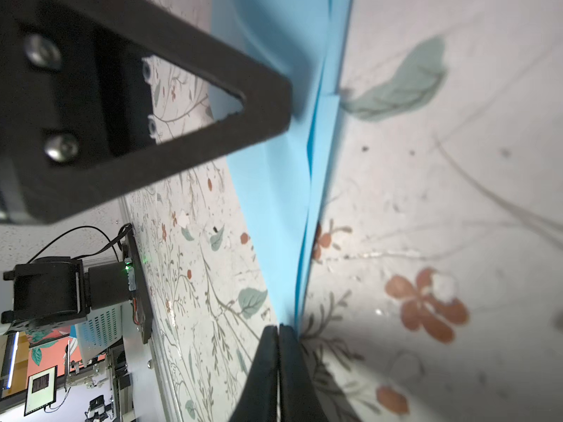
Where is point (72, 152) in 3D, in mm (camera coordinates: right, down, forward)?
(-56, -15, 63)

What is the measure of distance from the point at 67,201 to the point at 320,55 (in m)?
0.083

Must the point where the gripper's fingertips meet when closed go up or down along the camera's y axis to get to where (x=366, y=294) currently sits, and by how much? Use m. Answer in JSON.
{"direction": "up", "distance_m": 0.025}

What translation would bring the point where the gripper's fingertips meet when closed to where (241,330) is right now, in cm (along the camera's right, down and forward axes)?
(-2.1, 1.3, 3.6)

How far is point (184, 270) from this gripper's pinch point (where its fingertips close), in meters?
0.139

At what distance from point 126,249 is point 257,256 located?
0.414m

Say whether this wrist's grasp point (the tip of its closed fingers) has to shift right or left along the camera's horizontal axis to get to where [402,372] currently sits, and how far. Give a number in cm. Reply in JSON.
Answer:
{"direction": "right", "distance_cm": 3.3}

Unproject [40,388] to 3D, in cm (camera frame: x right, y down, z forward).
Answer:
(-244.4, 168.6, 241.9)

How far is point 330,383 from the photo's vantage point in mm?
84

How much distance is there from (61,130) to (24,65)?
0.047 ft

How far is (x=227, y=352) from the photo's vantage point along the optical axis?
14.8 cm

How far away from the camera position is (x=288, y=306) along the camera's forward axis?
0.096m

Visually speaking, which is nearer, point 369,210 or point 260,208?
point 369,210

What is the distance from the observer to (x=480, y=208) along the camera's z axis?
48 mm

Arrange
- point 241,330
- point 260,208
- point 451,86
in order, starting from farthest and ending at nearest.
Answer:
point 241,330 → point 260,208 → point 451,86

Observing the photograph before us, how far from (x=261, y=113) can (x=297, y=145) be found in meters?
0.018

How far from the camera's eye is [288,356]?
0.248ft

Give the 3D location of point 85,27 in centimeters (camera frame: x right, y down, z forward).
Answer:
(-5.5, -4.8, 6.5)

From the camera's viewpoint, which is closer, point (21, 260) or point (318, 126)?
point (318, 126)

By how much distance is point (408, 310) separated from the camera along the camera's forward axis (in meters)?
0.061

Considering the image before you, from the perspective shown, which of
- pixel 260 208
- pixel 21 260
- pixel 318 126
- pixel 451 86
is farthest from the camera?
pixel 21 260

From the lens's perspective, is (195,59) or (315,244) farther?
(315,244)

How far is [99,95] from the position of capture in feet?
0.231

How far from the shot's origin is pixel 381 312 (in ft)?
0.218

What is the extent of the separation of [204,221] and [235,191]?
1.90 inches

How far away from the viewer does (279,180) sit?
9.3cm
